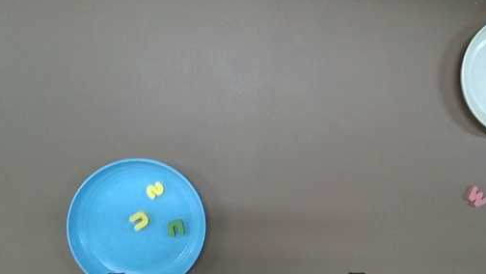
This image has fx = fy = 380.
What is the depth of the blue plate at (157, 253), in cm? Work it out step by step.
True size ≈ 19.8 cm
Opposite edges: (67, 226), (204, 226)
Apparent size = 204 - 67 = 137 px
Depth = focal length * true size / apparent size = 380 * 19.8 / 137 = 54.9 cm
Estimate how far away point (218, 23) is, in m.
0.570
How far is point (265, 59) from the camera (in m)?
0.579
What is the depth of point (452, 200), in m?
0.613
